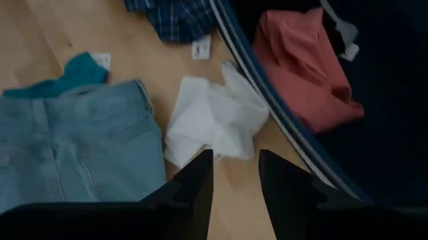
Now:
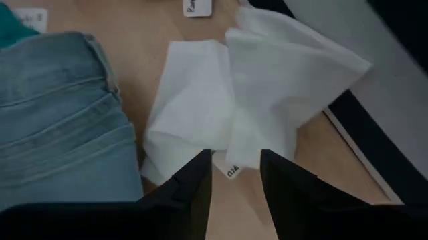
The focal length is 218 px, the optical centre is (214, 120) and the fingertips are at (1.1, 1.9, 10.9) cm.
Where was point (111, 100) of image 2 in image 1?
[149, 115]
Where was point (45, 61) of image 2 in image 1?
[119, 95]
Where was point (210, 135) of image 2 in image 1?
[203, 135]
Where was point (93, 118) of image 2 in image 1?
[140, 124]
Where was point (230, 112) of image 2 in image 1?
[212, 125]
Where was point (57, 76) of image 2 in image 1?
[124, 102]
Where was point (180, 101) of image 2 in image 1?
[187, 115]
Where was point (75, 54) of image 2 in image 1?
[132, 91]
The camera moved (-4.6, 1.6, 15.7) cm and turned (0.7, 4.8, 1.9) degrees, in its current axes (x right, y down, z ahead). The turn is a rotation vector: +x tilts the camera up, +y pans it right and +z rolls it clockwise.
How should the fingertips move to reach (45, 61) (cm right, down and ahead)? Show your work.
Same point in image 1: (119, 95)
Lens distortion: small
Without the rotation = (119, 95) rotated by (-0.7, -4.8, -1.9) degrees = (96, 100)
Parallax in x = 96 - 45 = 51 px
Pixels from centre = 96 - 214 = -118 px
Depth = (focal length * move right - pixels from centre * move ahead) / parallax = (218 * (-4.6) - (-118) * 15.7) / 51 = (-1002.8 - (-1852.6)) / 51 = 849.8 / 51 = 16.7 cm
Right of the camera ≈ -13.2 cm
Down from the camera ≈ -4.7 cm
From the fingertips = (right, down, depth) - fingertips = (-13.2, -4.7, 16.7) - (1.1, 1.9, 10.9) = (-14.3, -6.6, 5.8) cm
Is that point where the fingertips would close? no
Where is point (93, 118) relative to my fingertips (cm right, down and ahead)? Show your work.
Same point in image 1: (140, 124)
Lens distortion: small
Without the rotation = (140, 124) rotated by (-0.7, -4.8, -1.9) degrees = (119, 130)
Parallax in x = 119 - 93 = 26 px
Pixels from centre = 119 - 214 = -95 px
Depth = (focal length * move right - pixels from centre * move ahead) / parallax = (218 * (-4.6) - (-95) * 15.7) / 26 = (-1002.8 - (-1491.5)) / 26 = 488.7 / 26 = 18.8 cm
Right of the camera = (x - centre x) * depth / focal length = (93 - 214) * 18.8 / 218 = -10.4 cm
Down from the camera = (y - centre y) * depth / focal length = (118 - 120) * 18.8 / 218 = -0.2 cm
From the fingertips = (right, down, depth) - fingertips = (-10.4, -0.2, 18.8) - (1.1, 1.9, 10.9) = (-11.5, -2.1, 7.9) cm
Is that point where the fingertips would close? no
